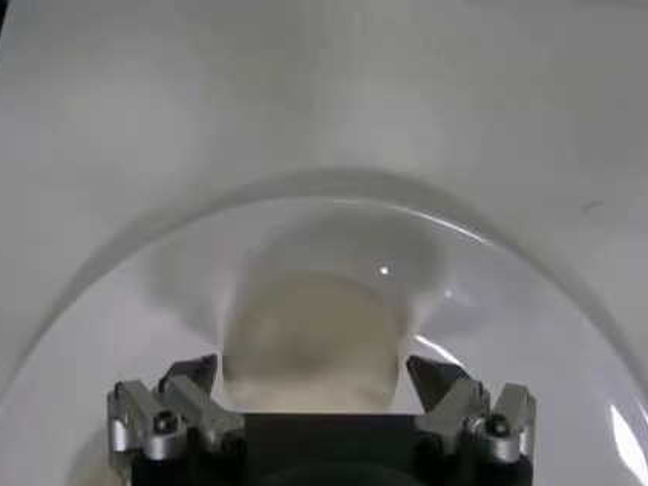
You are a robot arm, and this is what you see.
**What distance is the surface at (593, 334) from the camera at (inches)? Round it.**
Roughly 10 inches from the viewpoint.

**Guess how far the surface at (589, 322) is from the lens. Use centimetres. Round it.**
Estimated at 24 centimetres.

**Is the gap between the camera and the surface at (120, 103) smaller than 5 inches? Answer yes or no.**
No.

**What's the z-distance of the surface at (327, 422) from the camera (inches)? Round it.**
Somewhere near 6 inches.

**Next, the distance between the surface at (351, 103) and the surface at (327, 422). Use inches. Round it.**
Just about 7 inches.

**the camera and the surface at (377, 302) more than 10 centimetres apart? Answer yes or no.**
Yes.

